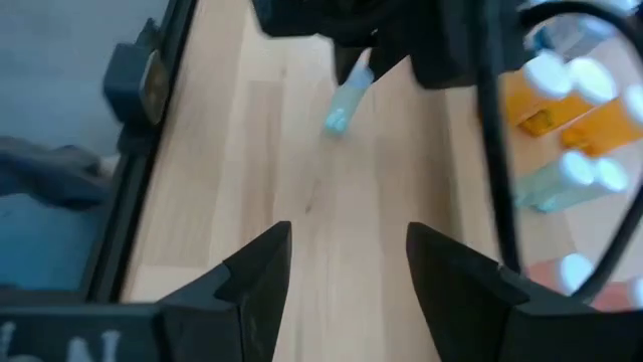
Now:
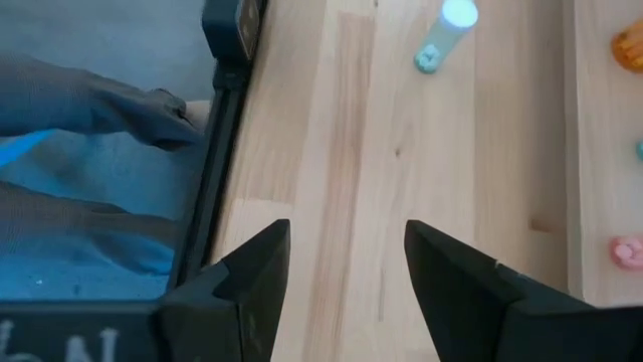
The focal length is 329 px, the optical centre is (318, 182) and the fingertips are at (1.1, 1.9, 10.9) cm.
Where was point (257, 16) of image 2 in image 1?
[167, 83]
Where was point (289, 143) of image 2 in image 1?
[200, 204]
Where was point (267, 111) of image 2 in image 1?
[176, 174]
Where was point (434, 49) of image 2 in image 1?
[342, 112]
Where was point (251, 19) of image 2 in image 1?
[159, 86]
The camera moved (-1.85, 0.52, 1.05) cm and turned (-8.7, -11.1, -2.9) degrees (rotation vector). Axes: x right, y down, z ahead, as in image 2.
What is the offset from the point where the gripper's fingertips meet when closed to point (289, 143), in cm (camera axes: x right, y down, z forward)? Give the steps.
Match in image 1: (200, 204)
Lens distortion: small
With the camera's turn undone = (200, 204) rotated by (8.7, 11.1, 2.9) degrees = (268, 150)
Disparity in x = 268 − 289 = -21 px
Pixels from centre = 268 − 318 = -50 px
Depth = (focal length × move right − pixels from centre × move ahead) / disparity = (329 × (-1.85) − (-50) × 1.05) / (-21) = (-608.65 − (-52.5)) / (-21) = -556.15 / (-21) = 26.5 cm
Right of the camera = (x − centre x) × depth / focal length = (289 − 318) × 26.5 / 329 = -2.3 cm
Down from the camera = (y − centre y) × depth / focal length = (143 − 182) × 26.5 / 329 = -3.1 cm
Offset = (right, down, depth) − fingertips = (-2.3, -3.1, 26.5) − (1.1, 1.9, 10.9) = (-3.4, -5.0, 15.6) cm
Between the fingers? no
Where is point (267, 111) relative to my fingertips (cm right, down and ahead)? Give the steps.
Match in image 1: (176, 174)
Lens distortion: small
With the camera's turn undone = (176, 174) rotated by (8.7, 11.1, 2.9) degrees = (247, 120)
Disparity in x = 247 − 267 = -20 px
Pixels from centre = 247 − 318 = -71 px
Depth = (focal length × move right − pixels from centre × move ahead) / disparity = (329 × (-1.85) − (-71) × 1.05) / (-20) = (-608.65 − (-74.55)) / (-20) = -534.1 / (-20) = 26.7 cm
Right of the camera = (x − centre x) × depth / focal length = (267 − 318) × 26.7 / 329 = -4.1 cm
Down from the camera = (y − centre y) × depth / focal length = (111 − 182) × 26.7 / 329 = -5.8 cm
Offset = (right, down, depth) − fingertips = (-4.1, -5.8, 26.7) − (1.1, 1.9, 10.9) = (-5.2, -7.7, 15.8) cm
Between the fingers? no
